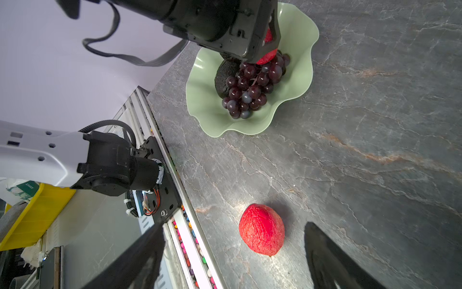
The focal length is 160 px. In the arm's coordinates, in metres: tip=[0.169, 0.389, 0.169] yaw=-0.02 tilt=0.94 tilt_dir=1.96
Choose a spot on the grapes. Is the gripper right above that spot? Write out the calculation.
Grapes: pixel (252, 90)
Spot straight below the gripper: (282, 217)
Offset right in the image ≈ -0.018 m
Offset up in the image ≈ 0.161 m
Image right, in the arm's axes = (cos(yaw), sin(yaw)) = (cos(-0.02), sin(-0.02)) = (1.000, -0.020)
Image up, in the arm's axes = (-sin(yaw), cos(yaw)) = (0.020, 1.000)
Move = offset right × image right + offset up × image up = -0.018 × (1.000, -0.020) + 0.161 × (0.020, 1.000) = (-0.015, 0.161) m
Target = tip + move = (0.169, 0.389) + (-0.015, 0.161) = (0.154, 0.550) m
Distance to move = √((-0.015)² + 0.161²) = 0.162 m
Lined up (within 0.02 m)? 0.162 ≥ 0.02, so no
